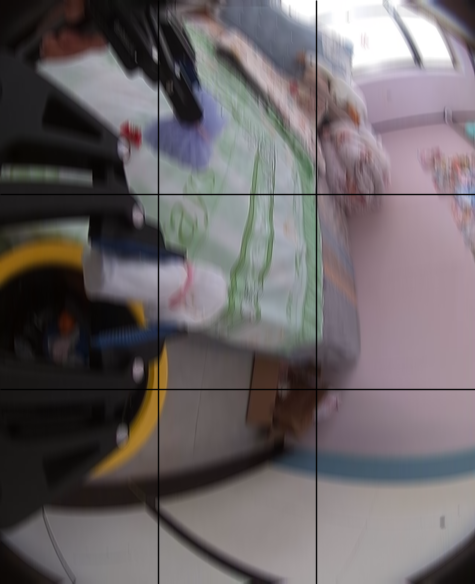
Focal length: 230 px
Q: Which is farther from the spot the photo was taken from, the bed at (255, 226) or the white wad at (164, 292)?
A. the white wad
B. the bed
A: B. the bed
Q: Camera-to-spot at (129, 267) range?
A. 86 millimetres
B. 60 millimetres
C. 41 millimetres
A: A. 86 millimetres
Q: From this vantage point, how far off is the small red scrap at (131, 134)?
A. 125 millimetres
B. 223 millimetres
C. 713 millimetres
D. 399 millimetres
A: B. 223 millimetres
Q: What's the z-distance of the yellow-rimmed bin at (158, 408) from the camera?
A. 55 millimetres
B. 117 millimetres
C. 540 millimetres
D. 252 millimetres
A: D. 252 millimetres
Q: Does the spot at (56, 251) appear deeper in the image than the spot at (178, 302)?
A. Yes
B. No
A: A. Yes
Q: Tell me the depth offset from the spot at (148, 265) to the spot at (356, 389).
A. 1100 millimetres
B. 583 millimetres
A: A. 1100 millimetres
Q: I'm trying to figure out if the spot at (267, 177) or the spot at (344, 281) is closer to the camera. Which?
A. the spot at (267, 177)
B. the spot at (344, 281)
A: A. the spot at (267, 177)
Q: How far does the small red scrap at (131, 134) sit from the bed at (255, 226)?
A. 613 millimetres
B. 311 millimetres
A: B. 311 millimetres
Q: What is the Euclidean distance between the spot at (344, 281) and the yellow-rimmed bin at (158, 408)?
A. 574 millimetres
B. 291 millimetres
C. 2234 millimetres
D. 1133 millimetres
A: D. 1133 millimetres
